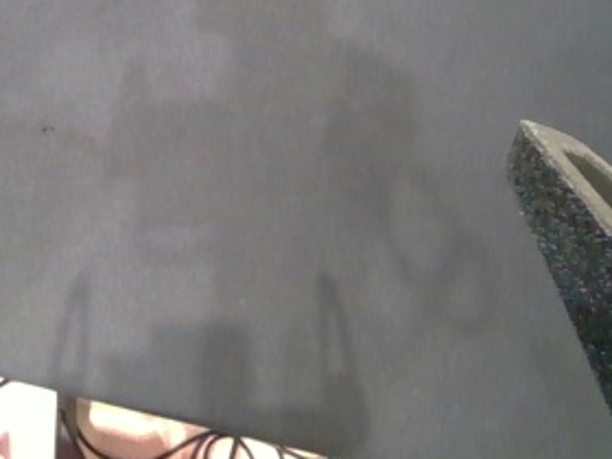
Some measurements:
Q: How far are the point at x=344, y=167 and the point at x=519, y=361 from each other?
1) 291 millimeters
2) 107 millimeters
3) 176 millimeters
4) 479 millimeters
A: 2) 107 millimeters
Q: Camera distance of the point at x=318, y=169?
1) 105 millimeters
2) 308 millimeters
3) 180 millimeters
4) 528 millimeters
A: 2) 308 millimeters
Q: Estimate the distance from the camera to the point at x=438, y=368.
1) 176 millimeters
2) 959 millimeters
3) 310 millimeters
4) 545 millimeters
A: 3) 310 millimeters
Q: Compute the depth of the point at x=344, y=167 in camera coordinates.
1) 601 millimeters
2) 1163 millimeters
3) 2251 millimeters
4) 311 millimeters
A: 4) 311 millimeters
Q: I'm checking: the point at x=3, y=62 further than 600 millimeters from the camera?
1) No
2) Yes
A: 1) No
Q: For this image, determine the depth of the point at x=519, y=361.
1) 316 millimeters
2) 663 millimeters
3) 151 millimeters
4) 72 millimeters
A: 1) 316 millimeters
Q: Report the depth value at the point at x=455, y=444.
1) 308 millimeters
2) 209 millimeters
3) 141 millimeters
A: 1) 308 millimeters
Q: depth of the point at x=558, y=387
1) 318 millimeters
2) 158 millimeters
A: 1) 318 millimeters
